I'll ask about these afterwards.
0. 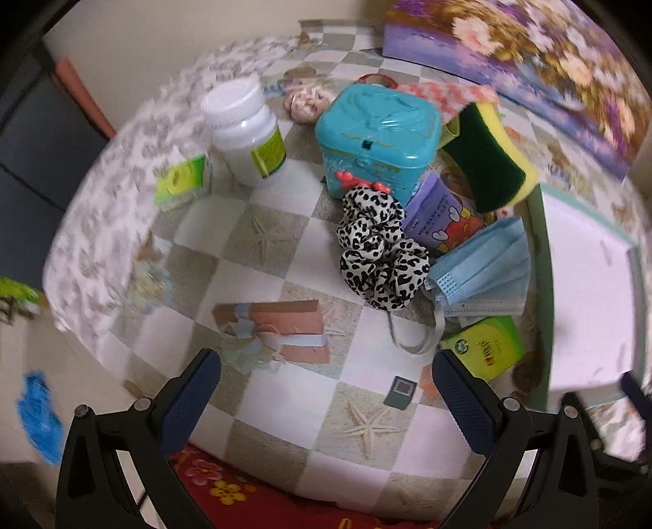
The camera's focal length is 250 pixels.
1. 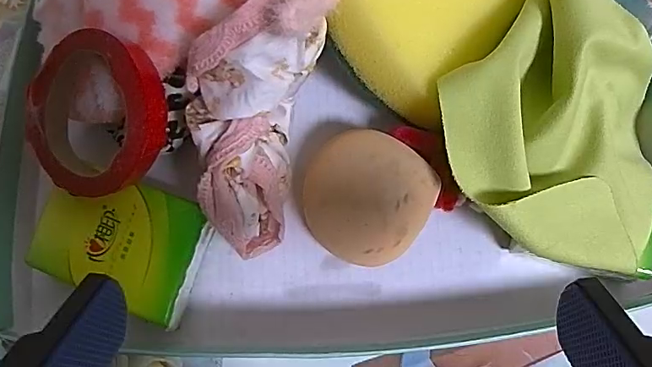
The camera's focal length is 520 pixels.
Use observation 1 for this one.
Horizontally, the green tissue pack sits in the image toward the left.
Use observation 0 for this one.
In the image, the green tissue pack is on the right.
